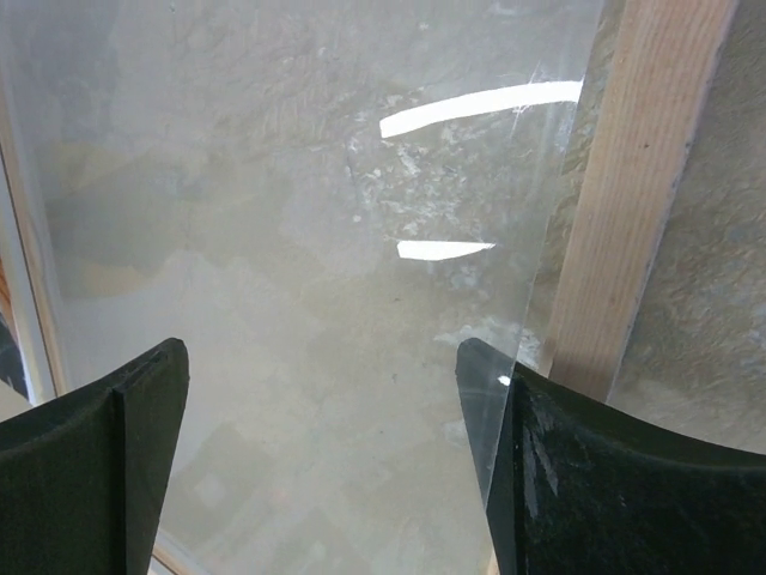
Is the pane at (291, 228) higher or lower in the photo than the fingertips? Higher.
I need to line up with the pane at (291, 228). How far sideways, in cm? Left: 1.2 cm.
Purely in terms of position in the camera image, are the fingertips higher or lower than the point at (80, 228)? Lower.
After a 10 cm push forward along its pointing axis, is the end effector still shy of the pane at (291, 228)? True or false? False.
